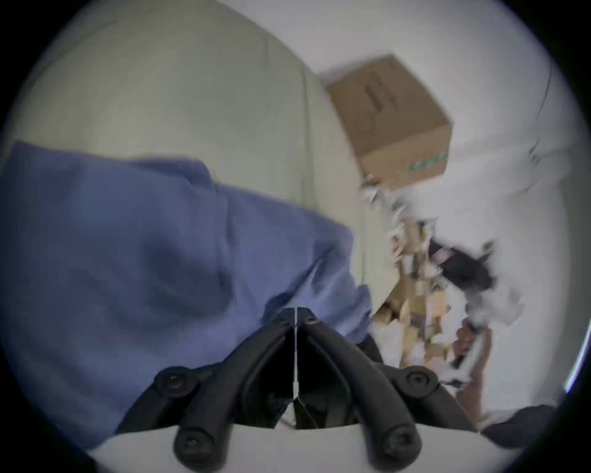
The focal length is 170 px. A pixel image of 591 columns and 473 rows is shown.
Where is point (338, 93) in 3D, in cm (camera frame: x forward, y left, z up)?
(77.2, -24.5, 83.5)

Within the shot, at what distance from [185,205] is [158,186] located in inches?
1.09

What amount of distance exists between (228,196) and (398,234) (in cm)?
118.4

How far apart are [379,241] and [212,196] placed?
29.23 inches

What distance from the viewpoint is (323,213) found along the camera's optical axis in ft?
1.064

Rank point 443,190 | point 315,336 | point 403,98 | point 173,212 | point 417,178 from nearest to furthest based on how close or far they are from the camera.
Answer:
point 315,336
point 173,212
point 403,98
point 417,178
point 443,190

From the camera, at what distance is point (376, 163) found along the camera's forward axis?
0.762m

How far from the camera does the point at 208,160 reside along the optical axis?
15.0 centimetres

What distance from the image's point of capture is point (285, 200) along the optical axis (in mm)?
236

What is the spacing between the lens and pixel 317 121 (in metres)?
0.444

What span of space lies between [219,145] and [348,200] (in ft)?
1.256

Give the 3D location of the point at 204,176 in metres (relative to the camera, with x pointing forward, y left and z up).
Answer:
(0.139, 0.082, 0.055)

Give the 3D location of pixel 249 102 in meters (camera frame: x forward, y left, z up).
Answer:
(0.215, 0.073, 0.210)

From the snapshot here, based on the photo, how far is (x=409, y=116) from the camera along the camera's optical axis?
54.4cm

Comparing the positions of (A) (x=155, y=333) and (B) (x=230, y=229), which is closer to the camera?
(A) (x=155, y=333)

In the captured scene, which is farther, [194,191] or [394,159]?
[394,159]

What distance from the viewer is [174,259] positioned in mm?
111

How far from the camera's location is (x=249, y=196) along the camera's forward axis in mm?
178

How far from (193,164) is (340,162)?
476mm

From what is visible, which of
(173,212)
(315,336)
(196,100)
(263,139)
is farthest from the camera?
(263,139)

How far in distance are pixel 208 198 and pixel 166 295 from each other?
0.292ft

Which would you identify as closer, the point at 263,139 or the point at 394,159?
the point at 263,139

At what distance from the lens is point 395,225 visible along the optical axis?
94.2 cm
